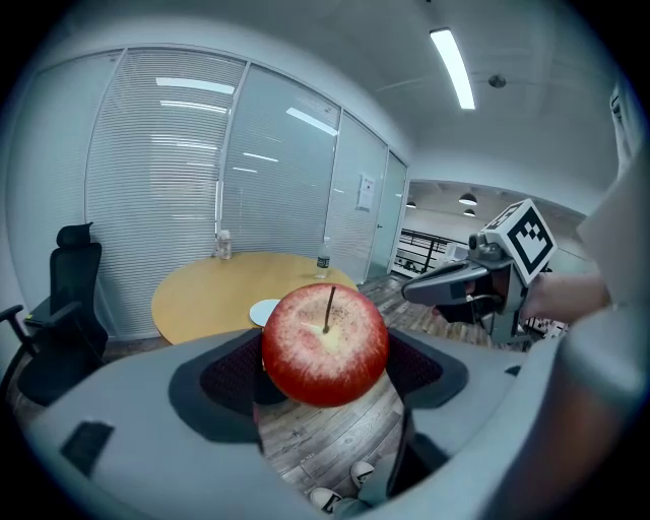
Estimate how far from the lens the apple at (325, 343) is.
Roughly 61 mm.
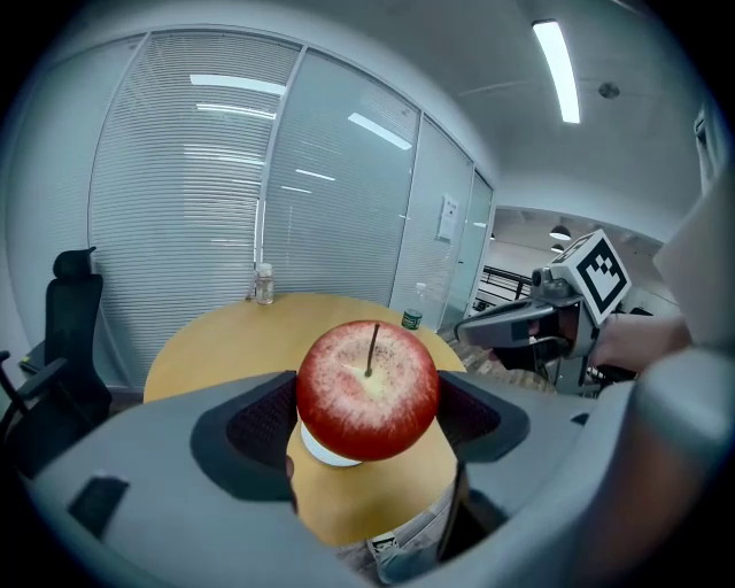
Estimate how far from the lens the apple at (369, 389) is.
Roughly 61 mm.
